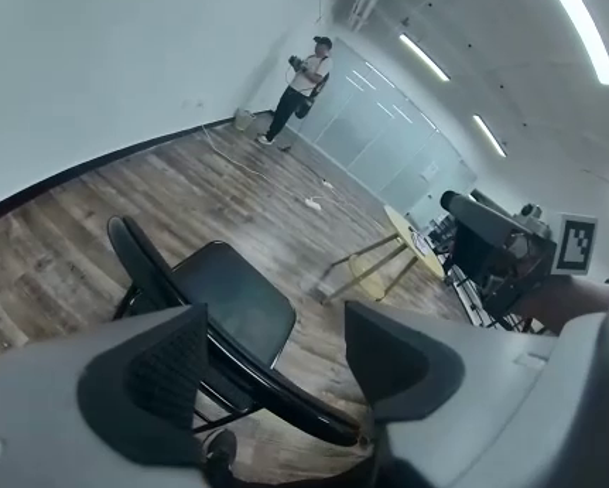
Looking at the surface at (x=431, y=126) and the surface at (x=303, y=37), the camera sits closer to the surface at (x=303, y=37).
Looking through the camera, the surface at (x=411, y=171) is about 15.7 feet away.
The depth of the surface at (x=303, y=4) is 5.0 feet.
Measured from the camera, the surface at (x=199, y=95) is 4.5 feet away.
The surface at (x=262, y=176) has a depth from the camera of 7.0 feet.
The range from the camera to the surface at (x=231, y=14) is 2.9 feet.
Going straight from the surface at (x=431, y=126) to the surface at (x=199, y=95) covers 16.1 feet.
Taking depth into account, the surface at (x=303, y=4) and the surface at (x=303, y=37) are 3.0 feet apart.
